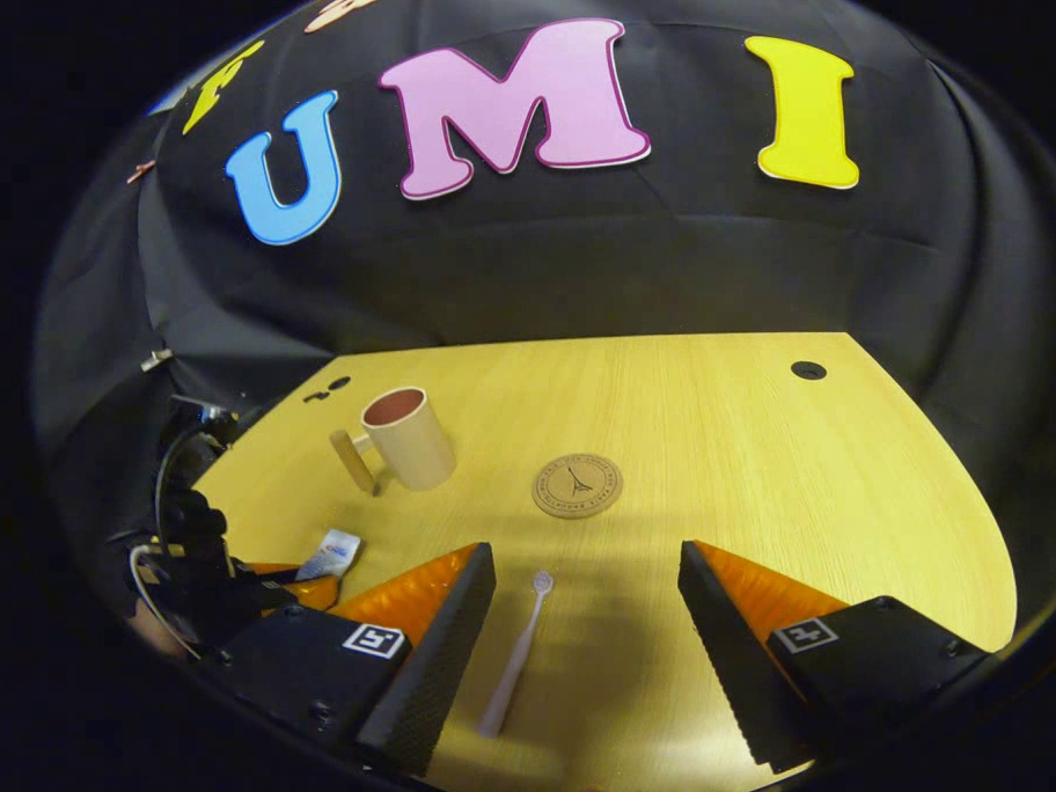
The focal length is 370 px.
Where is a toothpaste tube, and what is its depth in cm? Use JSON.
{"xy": [330, 554], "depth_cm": 27.4}
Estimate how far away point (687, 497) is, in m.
0.315
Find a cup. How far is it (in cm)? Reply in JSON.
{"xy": [409, 437], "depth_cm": 32.9}
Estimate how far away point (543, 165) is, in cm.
42.9
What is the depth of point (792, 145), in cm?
33.7
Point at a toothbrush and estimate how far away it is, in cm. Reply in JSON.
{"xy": [515, 654], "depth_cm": 19.5}
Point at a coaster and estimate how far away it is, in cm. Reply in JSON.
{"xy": [577, 485], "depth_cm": 34.9}
